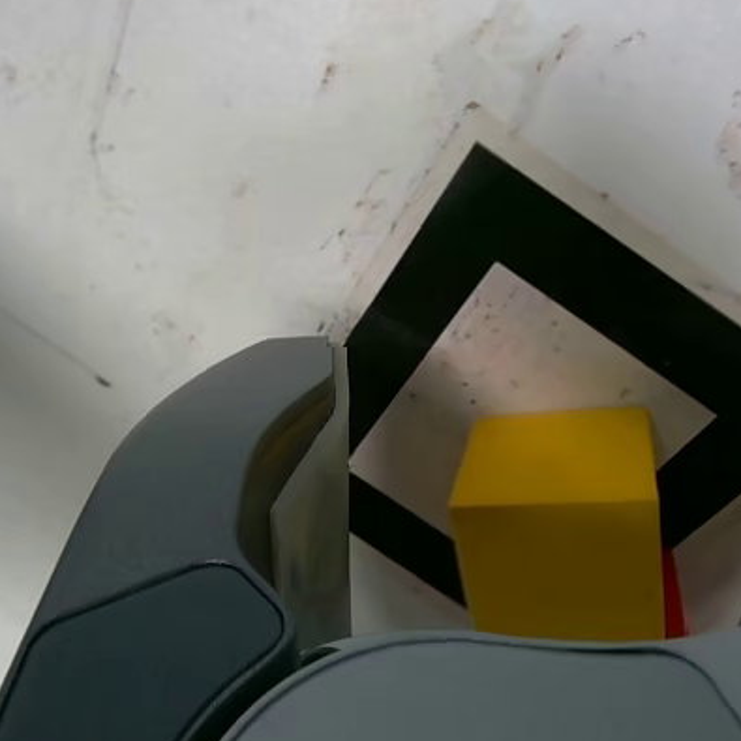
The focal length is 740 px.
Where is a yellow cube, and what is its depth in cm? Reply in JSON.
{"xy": [554, 498], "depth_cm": 14.3}
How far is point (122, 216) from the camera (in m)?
0.185
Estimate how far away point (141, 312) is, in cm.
19.8
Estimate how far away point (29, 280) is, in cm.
20.4
